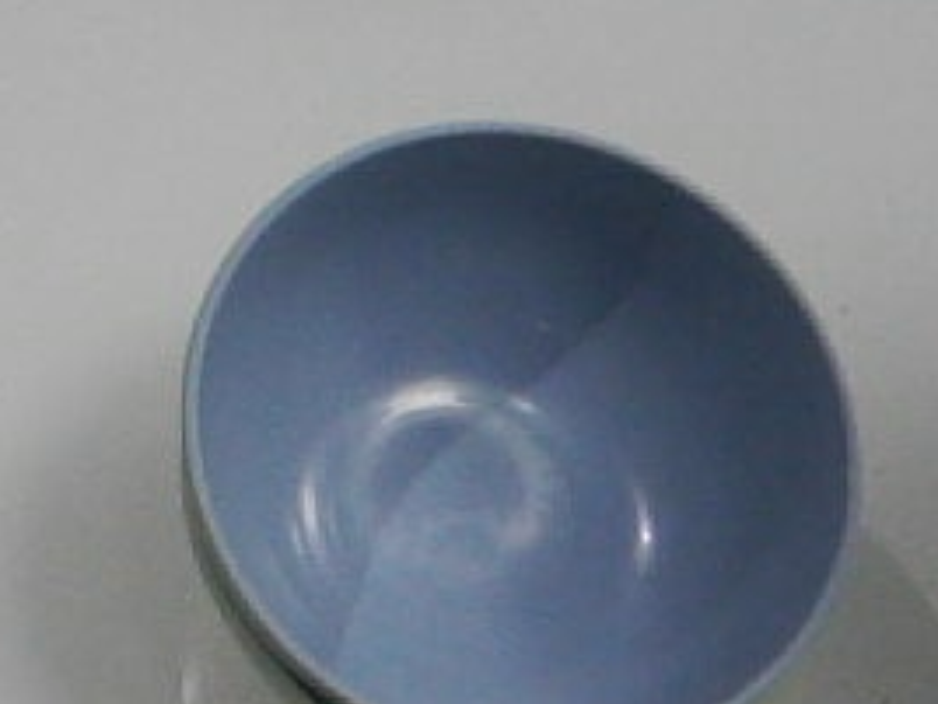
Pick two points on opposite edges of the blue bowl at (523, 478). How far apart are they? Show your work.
True span ≈ 13.1 cm
Edges: (187, 448), (852, 448)
Span in pixels = 852 − 187 = 665 px
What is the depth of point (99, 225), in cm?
43.3
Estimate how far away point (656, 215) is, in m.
0.356
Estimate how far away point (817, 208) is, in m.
0.442
